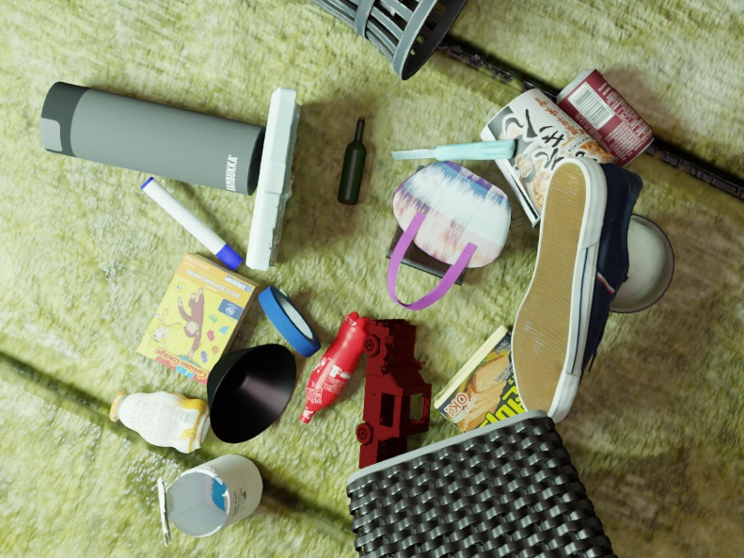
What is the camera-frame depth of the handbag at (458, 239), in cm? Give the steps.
Edge pixels: (430, 163), (429, 306)
Physical size across the view ≈ 16.3 cm
Size in the image = √((430 − 429)² + (306 − 163)²) = 143 px
Focal length ≈ 860 px
Distance = focal length × physical size / size in the image = 860 × 16.3 / 143 = 98.0 cm
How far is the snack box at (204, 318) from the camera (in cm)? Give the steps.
Edge pixels: (225, 267), (173, 370)
Physical size across the view ≈ 13.5 cm
Size in the image = √((225 − 173)² + (370 − 267)²) = 115 px
Distance = focal length × physical size / size in the image = 860 × 13.5 / 115 = 101.0 cm
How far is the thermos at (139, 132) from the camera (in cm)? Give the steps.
Edge pixels: (40, 113), (260, 162)
Physical size across the view ≈ 25.8 cm
Size in the image = √((260 − 40)² + (162 − 113)²) = 225 px
Distance = focal length × physical size / size in the image = 860 × 25.8 / 225 = 98.6 cm
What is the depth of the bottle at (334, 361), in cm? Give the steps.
Edge pixels: (367, 317), (303, 423)
Physical size across the view ≈ 14.5 cm
Size in the image = √((367 − 303)² + (423 − 317)²) = 124 px
Distance = focal length × physical size / size in the image = 860 × 14.5 / 124 = 100.6 cm
